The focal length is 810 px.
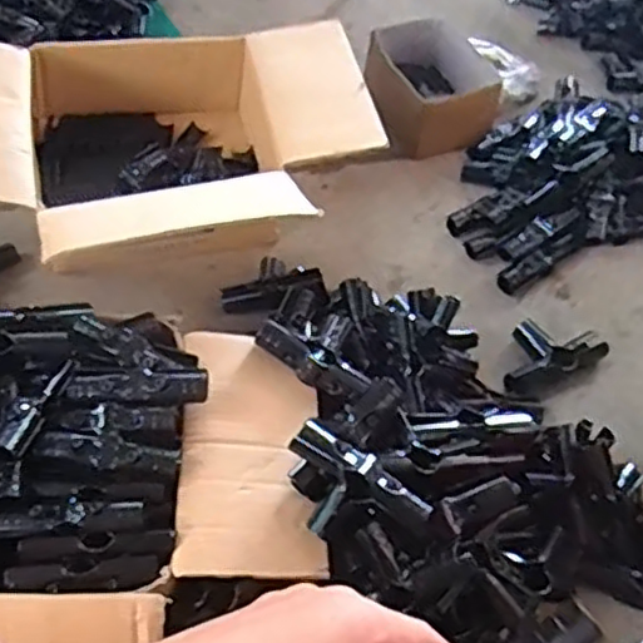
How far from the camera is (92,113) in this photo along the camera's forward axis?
3.812 ft

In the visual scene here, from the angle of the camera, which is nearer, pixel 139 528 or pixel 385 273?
pixel 139 528

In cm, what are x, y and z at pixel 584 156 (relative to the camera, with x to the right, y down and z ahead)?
(36.2, -22.9, 118.2)

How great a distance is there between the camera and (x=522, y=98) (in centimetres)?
139.6

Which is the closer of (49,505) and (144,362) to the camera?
(49,505)

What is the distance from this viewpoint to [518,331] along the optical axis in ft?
3.381

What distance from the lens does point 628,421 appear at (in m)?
0.996

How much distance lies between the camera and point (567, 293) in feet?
3.655

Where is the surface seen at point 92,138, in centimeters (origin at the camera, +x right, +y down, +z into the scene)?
(-33.3, -26.4, 115.1)

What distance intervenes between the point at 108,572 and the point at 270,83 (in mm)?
710

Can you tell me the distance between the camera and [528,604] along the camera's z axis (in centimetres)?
73.6

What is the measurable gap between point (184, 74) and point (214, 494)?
27.20 inches

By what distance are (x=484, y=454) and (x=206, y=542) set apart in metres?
0.276

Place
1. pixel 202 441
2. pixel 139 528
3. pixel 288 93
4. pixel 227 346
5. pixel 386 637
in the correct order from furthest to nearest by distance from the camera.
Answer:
pixel 288 93, pixel 227 346, pixel 202 441, pixel 139 528, pixel 386 637

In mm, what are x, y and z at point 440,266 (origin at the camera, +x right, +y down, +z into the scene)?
(158, -73, 1121)

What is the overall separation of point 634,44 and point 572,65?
10.0 centimetres

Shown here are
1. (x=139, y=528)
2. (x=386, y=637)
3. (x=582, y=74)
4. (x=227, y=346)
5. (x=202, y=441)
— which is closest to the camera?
(x=386, y=637)

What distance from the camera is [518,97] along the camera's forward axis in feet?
4.579

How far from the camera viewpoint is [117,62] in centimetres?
113.0

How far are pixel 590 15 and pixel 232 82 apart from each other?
2.275 ft

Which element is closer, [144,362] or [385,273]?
[144,362]

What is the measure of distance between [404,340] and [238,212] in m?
0.230

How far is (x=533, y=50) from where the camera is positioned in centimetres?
152.8
